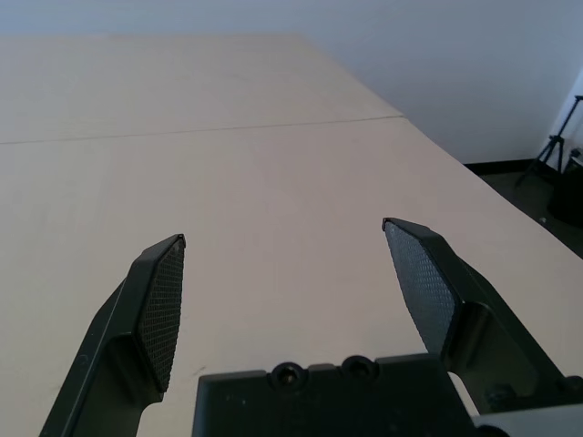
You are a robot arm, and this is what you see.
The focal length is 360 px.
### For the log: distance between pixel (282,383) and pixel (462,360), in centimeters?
approx. 5 cm

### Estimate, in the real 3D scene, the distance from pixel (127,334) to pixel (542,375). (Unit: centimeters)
approx. 8 cm

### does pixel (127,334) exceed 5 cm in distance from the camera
yes

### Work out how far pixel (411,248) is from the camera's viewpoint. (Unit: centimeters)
approx. 11 cm

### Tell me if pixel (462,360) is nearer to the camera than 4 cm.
no

